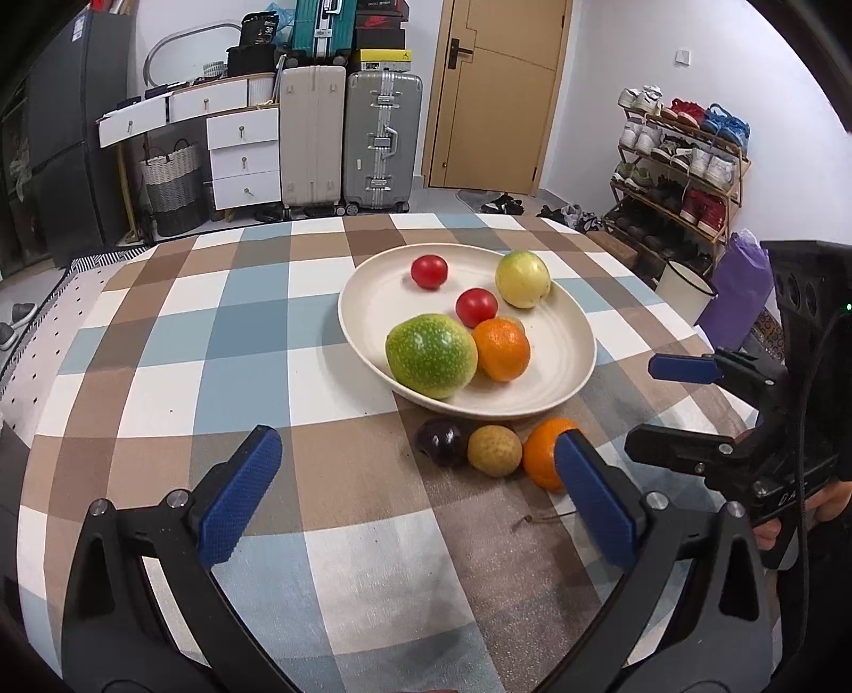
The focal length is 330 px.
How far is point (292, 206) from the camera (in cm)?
156.3
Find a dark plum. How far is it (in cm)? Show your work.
Position in the image: (441, 442)
Edges: (415, 442), (466, 442)
Apparent size = 466 - 415 = 51 px
Physical size: about 3.1 cm
Distance = focal length * physical size / apparent size = 330 * 3.1 / 51 = 20.1 cm
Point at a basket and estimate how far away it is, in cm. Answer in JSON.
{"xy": [173, 186], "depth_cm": 117.4}
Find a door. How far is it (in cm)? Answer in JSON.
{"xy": [496, 90], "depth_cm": 201.5}
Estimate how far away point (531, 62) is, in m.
1.896
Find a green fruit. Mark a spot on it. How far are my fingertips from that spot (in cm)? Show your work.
Where the fingertips would meet: at (416, 419), depth: about 13.1 cm
Green fruit: at (431, 354), depth: about 19.9 cm
Forward = object depth - fingertip depth = 19.9 - 13.1 = 6.8 cm
Right of the fingertips: about 0.9 cm
Down from the fingertips: about -2.2 cm
Straight-line distance = sqrt(forward^2 + right^2 + down^2) = sqrt(6.8^2 + 0.9^2 + (-2.2)^2) = 7.2 cm
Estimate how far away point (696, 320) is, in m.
1.070
